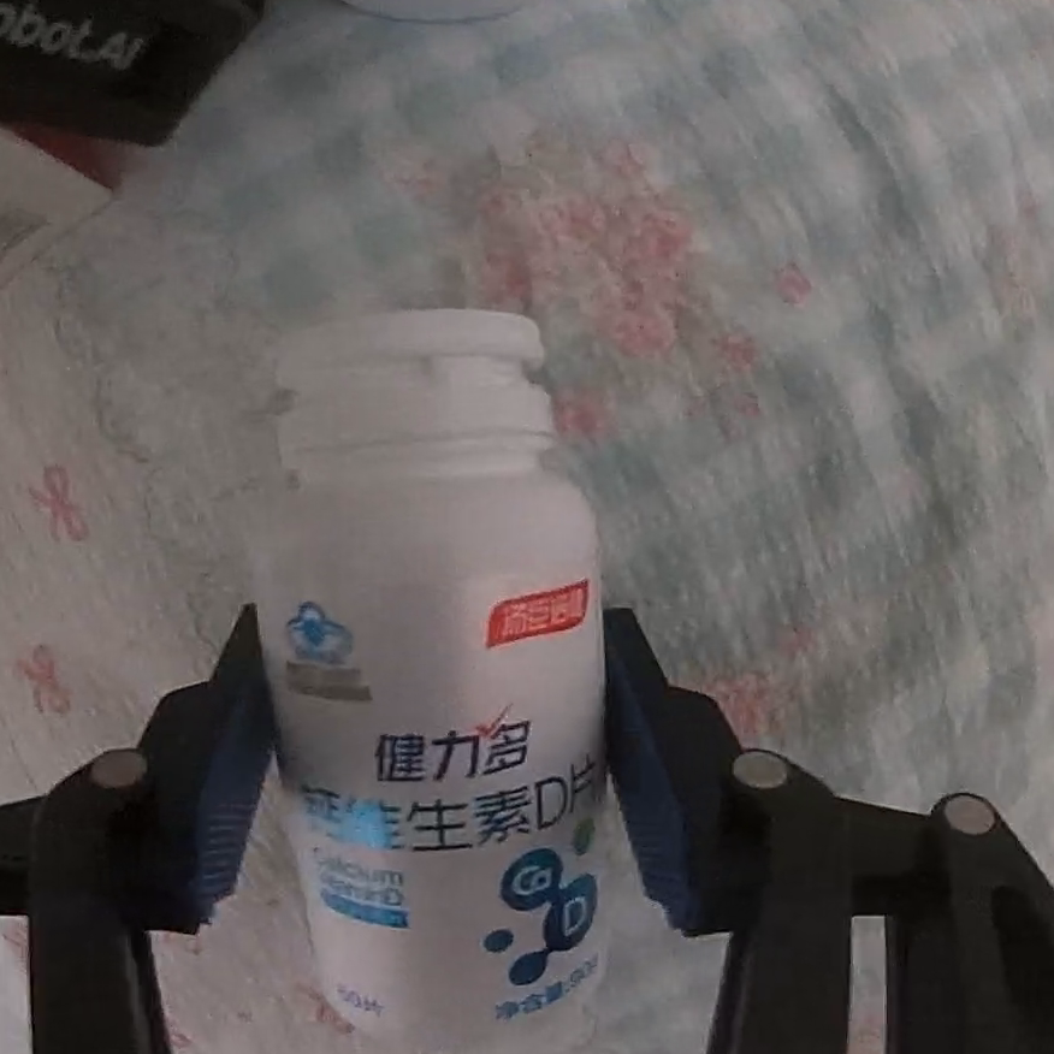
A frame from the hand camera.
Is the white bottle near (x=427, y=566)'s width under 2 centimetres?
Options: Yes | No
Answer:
No
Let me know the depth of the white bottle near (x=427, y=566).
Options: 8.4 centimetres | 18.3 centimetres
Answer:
8.4 centimetres
